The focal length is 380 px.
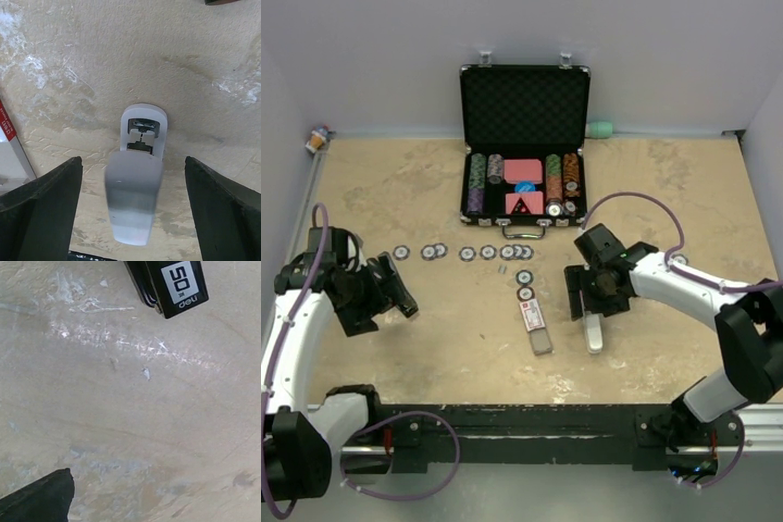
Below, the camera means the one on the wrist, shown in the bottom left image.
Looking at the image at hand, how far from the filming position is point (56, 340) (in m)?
0.214

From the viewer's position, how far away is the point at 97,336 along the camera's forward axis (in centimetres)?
21.7

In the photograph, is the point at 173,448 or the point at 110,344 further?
the point at 173,448

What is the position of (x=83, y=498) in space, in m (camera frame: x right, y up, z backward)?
(-0.032, -0.075, -0.274)

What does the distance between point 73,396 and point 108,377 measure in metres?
0.023

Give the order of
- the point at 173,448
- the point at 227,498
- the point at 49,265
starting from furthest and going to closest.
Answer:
the point at 227,498 → the point at 173,448 → the point at 49,265

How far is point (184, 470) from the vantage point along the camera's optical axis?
11.12 inches

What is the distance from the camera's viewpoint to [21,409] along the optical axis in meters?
0.230

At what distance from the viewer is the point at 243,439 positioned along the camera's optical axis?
279 millimetres

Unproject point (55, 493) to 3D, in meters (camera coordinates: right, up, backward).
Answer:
(-0.024, -0.034, -0.134)

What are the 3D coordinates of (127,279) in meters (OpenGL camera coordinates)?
(0.000, 0.058, -0.205)

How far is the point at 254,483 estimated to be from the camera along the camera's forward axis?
30.8 centimetres

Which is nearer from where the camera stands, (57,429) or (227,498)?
(57,429)

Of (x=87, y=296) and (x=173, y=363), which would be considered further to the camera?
(x=173, y=363)

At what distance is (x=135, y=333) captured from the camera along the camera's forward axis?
8.69 inches

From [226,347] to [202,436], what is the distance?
0.069m

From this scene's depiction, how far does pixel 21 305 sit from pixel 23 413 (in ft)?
0.205

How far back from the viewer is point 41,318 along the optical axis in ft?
0.680

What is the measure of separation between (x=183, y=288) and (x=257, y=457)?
0.173 meters

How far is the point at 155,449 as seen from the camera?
266 millimetres

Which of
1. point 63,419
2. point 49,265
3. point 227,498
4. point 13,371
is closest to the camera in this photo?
point 49,265

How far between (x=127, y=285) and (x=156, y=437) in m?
0.104

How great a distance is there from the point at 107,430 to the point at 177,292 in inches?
4.25
